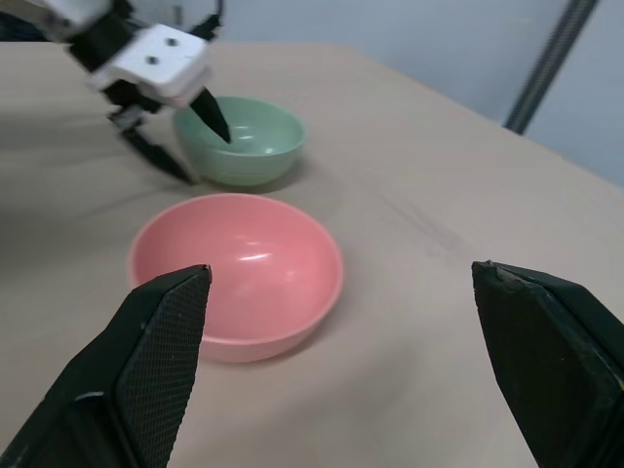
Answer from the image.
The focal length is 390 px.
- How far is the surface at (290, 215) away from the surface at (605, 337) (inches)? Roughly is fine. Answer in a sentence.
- distance from the surface at (290, 215) to the surface at (605, 337) is roughly 10 inches
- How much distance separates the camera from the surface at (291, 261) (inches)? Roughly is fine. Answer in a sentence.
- The distance from the camera to the surface at (291, 261) is 12 inches.
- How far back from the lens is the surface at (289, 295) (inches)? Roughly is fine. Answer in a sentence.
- The depth of the surface at (289, 295) is 11 inches.
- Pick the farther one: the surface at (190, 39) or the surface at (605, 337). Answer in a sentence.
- Of the surface at (190, 39) and the surface at (605, 337), the more distant from the viewpoint is the surface at (190, 39).
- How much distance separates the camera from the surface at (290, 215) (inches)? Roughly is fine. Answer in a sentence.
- Seen from the camera, the surface at (290, 215) lies at a depth of 12 inches.
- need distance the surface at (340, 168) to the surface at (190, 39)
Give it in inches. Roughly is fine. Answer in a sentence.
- The direct distance between the surface at (340, 168) and the surface at (190, 39) works out to 9 inches.
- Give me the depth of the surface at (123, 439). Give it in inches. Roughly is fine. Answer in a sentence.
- The surface at (123, 439) appears at a camera distance of 2 inches.
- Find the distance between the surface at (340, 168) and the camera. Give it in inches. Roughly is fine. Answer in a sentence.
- The camera sees the surface at (340, 168) at a depth of 18 inches.
